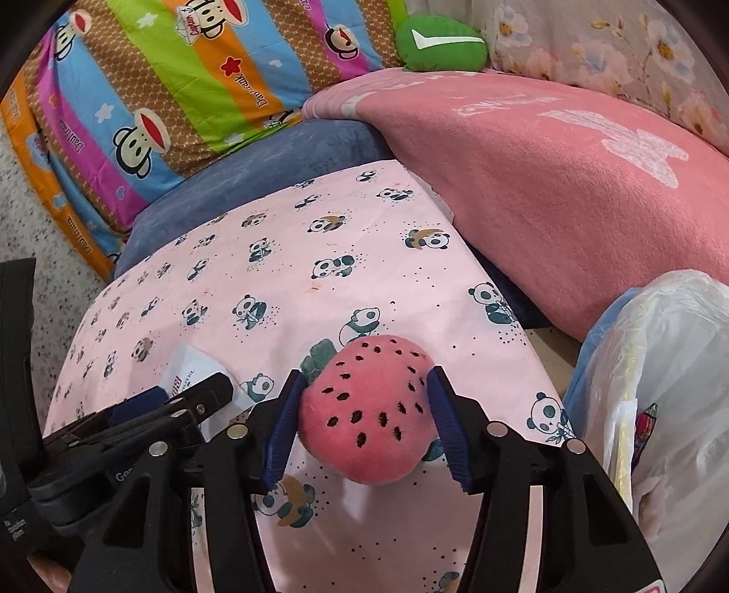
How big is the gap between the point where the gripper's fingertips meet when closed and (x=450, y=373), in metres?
0.044

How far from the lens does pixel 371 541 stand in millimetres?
94

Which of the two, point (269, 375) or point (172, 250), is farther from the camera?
point (172, 250)

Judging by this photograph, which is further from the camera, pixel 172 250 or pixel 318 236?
pixel 172 250

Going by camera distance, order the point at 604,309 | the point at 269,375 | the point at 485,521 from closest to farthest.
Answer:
1. the point at 485,521
2. the point at 269,375
3. the point at 604,309

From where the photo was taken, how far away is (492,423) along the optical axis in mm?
77

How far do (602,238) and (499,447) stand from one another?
10.99 inches

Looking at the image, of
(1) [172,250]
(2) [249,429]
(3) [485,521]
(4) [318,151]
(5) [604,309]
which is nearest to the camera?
(3) [485,521]

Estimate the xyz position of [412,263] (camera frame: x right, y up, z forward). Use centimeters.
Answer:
(3.3, 3.1, 19.9)

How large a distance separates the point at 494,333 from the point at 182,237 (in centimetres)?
45.1

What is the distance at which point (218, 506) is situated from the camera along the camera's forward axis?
0.150 ft

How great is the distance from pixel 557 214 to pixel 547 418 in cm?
25.9

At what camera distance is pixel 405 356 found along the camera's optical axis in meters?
0.122

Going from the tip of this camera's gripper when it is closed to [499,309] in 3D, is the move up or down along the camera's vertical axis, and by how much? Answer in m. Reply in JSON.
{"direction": "up", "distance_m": 0.035}

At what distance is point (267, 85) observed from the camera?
65.9cm

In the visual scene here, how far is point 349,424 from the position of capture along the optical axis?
0.316 ft

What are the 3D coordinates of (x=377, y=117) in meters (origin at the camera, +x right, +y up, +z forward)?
(0.023, 0.400, 0.503)

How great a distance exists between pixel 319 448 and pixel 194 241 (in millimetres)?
358

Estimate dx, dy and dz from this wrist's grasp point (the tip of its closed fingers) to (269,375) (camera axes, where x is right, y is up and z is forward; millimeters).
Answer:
(-62, -6, 37)

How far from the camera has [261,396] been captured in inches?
6.21

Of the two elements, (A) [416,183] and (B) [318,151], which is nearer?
(A) [416,183]

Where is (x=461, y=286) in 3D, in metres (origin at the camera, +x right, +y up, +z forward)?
(0.062, 0.013, 0.175)

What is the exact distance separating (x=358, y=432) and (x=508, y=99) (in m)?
0.533

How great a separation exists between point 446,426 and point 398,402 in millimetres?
23

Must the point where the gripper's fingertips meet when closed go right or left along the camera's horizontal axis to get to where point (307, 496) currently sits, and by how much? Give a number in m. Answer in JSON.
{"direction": "left", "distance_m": 0.030}

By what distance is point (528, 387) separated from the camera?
122 millimetres

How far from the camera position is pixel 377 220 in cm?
24.8
